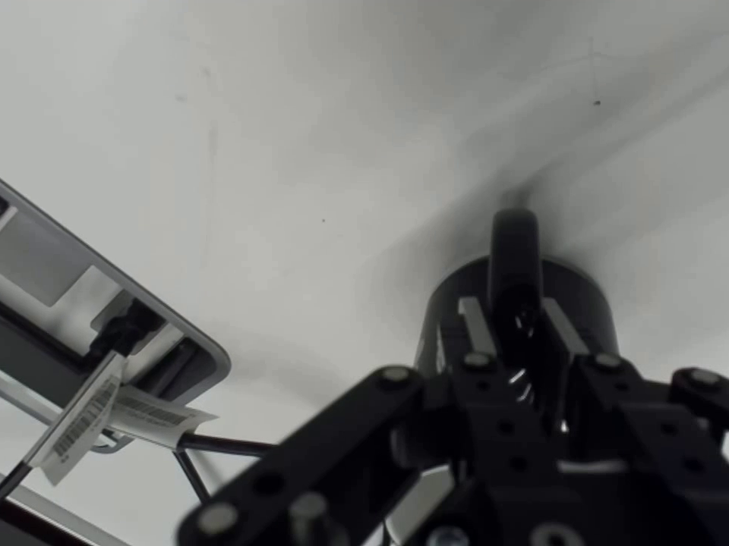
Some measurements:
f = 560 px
### what depth is point <520, 326> at
Round it. Spell it out.
sixteen centimetres

### Distance from camera to point <479, 424>: does it exceed 20 centimetres?
no

### Would point <327, 231> be more than 11 centimetres from the camera in this shot?
yes

### So how far away from us is point <146, 478> in this picture? Round it. Spell it out.
forty centimetres

### which one closer to camera, point <649, 320> or point <249, 328>?
point <649, 320>

### Please tell me the depth of point <243, 444> as seen from the camera. Round it. Spell it out.
twenty-seven centimetres

### distance from point <327, 231> to point <520, 326>? Round it. Spell it out.
eleven centimetres

